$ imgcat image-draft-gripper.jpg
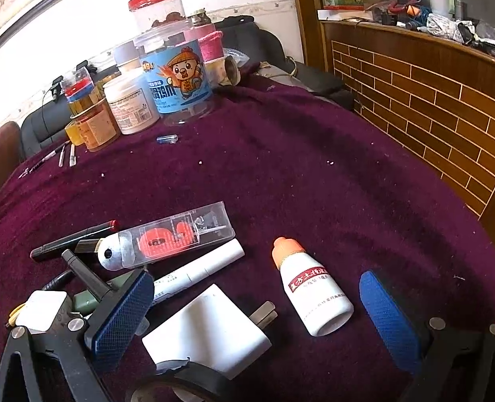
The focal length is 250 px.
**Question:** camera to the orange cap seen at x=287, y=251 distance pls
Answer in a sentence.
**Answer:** From the viewpoint of this photo, the orange cap seen at x=287, y=251 is 5.8 inches away.

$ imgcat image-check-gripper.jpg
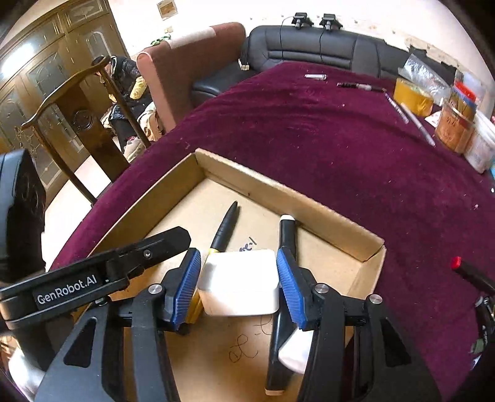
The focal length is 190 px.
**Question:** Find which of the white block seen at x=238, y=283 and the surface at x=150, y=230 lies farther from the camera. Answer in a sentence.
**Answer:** Of the white block seen at x=238, y=283 and the surface at x=150, y=230, the one with the larger depth is the surface at x=150, y=230.

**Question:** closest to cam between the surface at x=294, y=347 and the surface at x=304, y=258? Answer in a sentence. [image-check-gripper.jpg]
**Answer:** Of the surface at x=294, y=347 and the surface at x=304, y=258, the lower depth value goes to the surface at x=294, y=347.

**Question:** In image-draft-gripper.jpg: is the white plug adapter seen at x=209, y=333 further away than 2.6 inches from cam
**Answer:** yes

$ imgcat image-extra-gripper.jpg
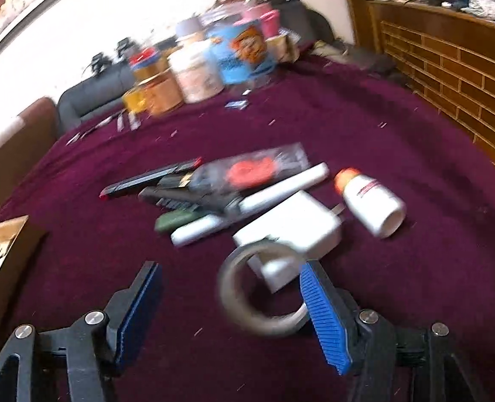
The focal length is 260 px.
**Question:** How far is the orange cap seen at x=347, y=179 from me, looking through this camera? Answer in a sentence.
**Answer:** The camera sees the orange cap seen at x=347, y=179 at a depth of 7.9 inches.

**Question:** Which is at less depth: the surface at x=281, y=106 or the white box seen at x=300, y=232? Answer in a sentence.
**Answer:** Between the surface at x=281, y=106 and the white box seen at x=300, y=232, the lens is nearest to the white box seen at x=300, y=232.

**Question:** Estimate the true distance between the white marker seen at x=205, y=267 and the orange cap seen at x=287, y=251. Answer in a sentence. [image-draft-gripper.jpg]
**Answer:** The real-world distance between the white marker seen at x=205, y=267 and the orange cap seen at x=287, y=251 is approximately 2.2 inches.

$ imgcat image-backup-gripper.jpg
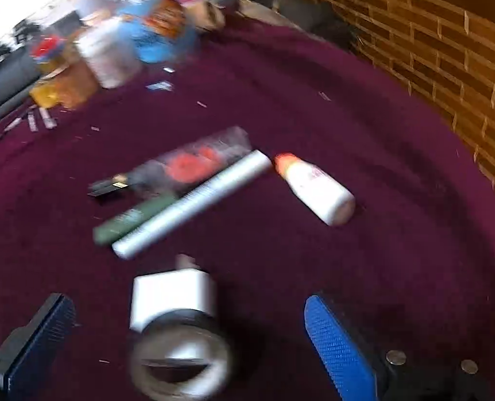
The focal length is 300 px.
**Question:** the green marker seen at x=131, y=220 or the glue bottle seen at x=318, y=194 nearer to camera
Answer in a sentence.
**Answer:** Of the glue bottle seen at x=318, y=194 and the green marker seen at x=131, y=220, the one nearer the lens is the glue bottle.

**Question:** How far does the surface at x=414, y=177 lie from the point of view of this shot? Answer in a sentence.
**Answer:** From the viewpoint of this photo, the surface at x=414, y=177 is 8.3 inches away.

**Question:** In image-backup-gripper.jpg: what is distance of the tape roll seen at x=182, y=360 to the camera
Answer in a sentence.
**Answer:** The camera is separated from the tape roll seen at x=182, y=360 by 5.2 inches.

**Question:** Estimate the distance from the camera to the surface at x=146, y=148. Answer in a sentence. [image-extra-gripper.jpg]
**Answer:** The estimated depth of the surface at x=146, y=148 from the camera is 15.5 inches.

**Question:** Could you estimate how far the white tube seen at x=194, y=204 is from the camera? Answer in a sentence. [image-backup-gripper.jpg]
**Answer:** The white tube seen at x=194, y=204 appears at a camera distance of 9.1 inches.

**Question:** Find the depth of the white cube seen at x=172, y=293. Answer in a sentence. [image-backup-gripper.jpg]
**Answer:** The z-distance from the camera to the white cube seen at x=172, y=293 is 6.4 inches.

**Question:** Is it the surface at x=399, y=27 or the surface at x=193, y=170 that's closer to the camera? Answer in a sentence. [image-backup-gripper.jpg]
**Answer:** Of the surface at x=399, y=27 and the surface at x=193, y=170, nearest the camera position is the surface at x=193, y=170.

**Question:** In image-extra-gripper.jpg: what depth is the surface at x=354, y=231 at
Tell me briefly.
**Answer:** The surface at x=354, y=231 is at a depth of 7.2 inches.

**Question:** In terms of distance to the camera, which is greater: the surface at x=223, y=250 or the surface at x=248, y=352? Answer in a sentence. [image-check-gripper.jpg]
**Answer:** Comparing how far the surface at x=223, y=250 and the surface at x=248, y=352 are from the camera, the farther is the surface at x=223, y=250.

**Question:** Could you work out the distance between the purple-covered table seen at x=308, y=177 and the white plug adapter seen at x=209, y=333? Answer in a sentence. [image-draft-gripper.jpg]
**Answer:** distance from the purple-covered table seen at x=308, y=177 to the white plug adapter seen at x=209, y=333 is roughly 6.3 inches

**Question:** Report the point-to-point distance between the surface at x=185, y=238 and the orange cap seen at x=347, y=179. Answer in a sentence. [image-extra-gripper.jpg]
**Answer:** The vector from the surface at x=185, y=238 to the orange cap seen at x=347, y=179 has a length of 5.5 inches.

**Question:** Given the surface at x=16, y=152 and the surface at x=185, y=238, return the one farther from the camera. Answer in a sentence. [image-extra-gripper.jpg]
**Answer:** Of the surface at x=16, y=152 and the surface at x=185, y=238, the more distant from the viewpoint is the surface at x=16, y=152.

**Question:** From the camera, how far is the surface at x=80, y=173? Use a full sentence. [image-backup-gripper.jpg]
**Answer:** The camera's distance to the surface at x=80, y=173 comes out to 12.4 inches.

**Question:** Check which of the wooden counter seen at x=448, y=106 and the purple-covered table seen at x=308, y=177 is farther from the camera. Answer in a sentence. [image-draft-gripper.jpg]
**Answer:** Looking at the wooden counter seen at x=448, y=106 and the purple-covered table seen at x=308, y=177, the one further back is the wooden counter.

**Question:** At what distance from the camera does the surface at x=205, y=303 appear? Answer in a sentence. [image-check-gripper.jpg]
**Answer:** Along the camera's viewing axis, the surface at x=205, y=303 is 4.3 inches out.

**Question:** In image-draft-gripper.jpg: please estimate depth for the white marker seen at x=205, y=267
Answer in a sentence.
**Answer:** The camera sees the white marker seen at x=205, y=267 at a depth of 6.3 inches.

